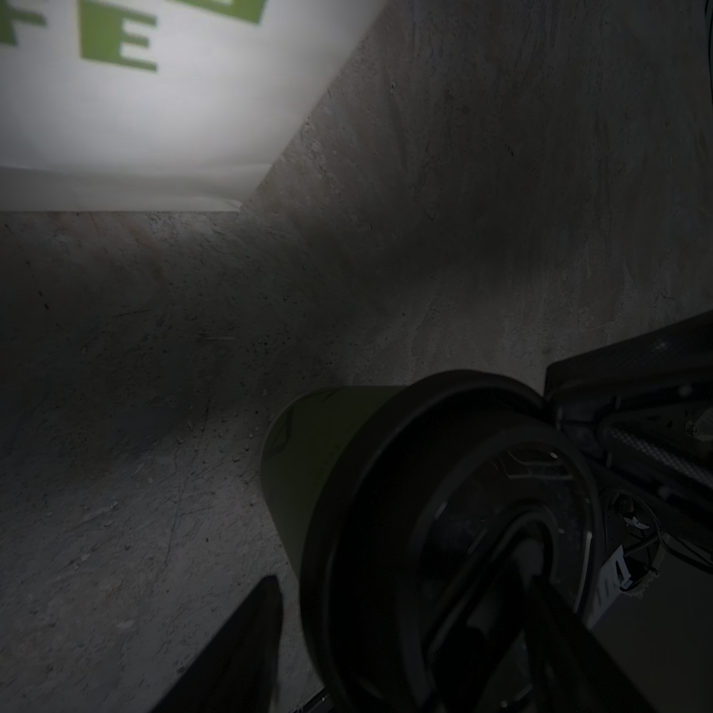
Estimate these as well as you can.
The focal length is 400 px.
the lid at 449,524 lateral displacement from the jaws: 0.5 inches to the right
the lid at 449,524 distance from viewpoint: 3.3 inches
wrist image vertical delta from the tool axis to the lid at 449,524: 0.9 inches up
